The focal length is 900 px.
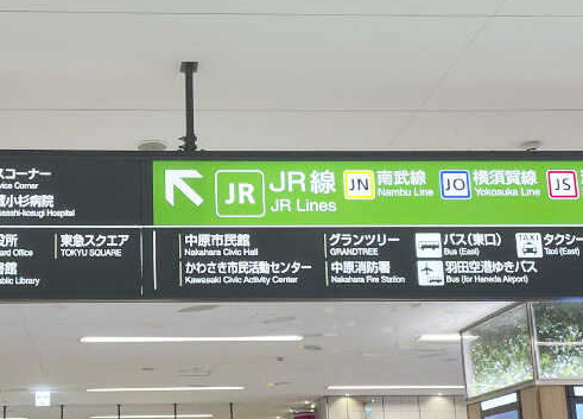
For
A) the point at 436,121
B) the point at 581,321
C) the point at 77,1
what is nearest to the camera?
the point at 77,1

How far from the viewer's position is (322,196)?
12.8 feet

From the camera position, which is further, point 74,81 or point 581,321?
point 581,321

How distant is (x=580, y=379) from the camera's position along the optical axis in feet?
22.8

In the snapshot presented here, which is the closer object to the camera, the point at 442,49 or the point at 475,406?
the point at 442,49

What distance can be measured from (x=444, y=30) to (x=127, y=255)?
162 cm

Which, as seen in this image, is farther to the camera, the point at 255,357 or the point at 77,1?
the point at 255,357

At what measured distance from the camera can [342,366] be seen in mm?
11572

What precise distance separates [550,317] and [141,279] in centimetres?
430

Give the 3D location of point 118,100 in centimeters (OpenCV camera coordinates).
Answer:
(-86, -54, 445)

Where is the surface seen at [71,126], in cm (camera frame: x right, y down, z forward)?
(-116, -44, 473)

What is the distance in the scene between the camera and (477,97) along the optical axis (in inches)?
184

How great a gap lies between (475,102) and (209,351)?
248 inches

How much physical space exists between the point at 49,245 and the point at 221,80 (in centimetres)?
119

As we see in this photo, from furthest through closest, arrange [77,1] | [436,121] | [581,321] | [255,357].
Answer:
[255,357]
[581,321]
[436,121]
[77,1]

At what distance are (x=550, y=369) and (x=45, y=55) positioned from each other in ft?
15.3

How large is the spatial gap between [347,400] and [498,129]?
9881 mm

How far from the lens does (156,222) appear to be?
3729 millimetres

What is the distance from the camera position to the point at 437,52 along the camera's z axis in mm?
4173

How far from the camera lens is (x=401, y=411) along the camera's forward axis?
14614mm

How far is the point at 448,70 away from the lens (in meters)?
4.35

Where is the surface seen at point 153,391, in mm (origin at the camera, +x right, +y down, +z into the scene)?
(-2115, 2803, 13610)

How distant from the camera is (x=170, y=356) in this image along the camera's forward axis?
1056cm
